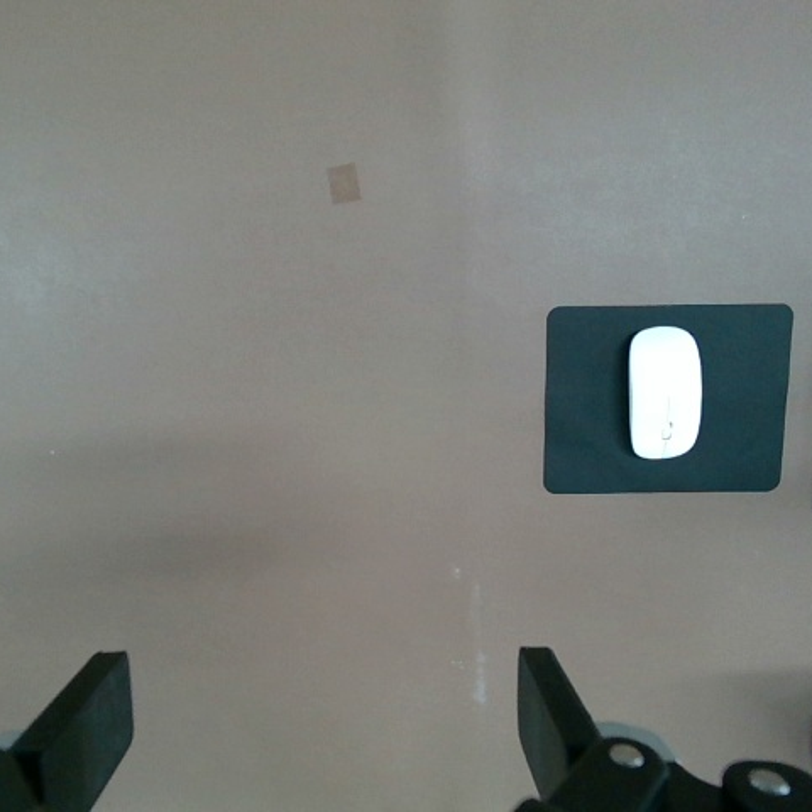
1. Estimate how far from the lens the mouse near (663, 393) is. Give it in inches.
21.3
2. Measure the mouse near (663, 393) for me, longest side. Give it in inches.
4.4
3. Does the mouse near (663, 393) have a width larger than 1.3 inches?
yep
